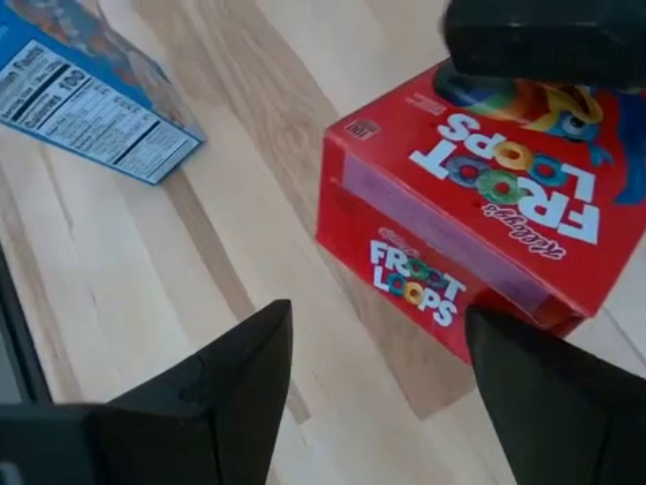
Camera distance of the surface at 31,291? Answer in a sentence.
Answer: The camera is separated from the surface at 31,291 by 10.6 inches.
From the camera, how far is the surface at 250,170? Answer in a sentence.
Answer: The distance from the camera to the surface at 250,170 is 9.6 inches.
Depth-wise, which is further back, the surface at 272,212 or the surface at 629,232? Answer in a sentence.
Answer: Between the surface at 272,212 and the surface at 629,232, the one lying at greater depth is the surface at 272,212.
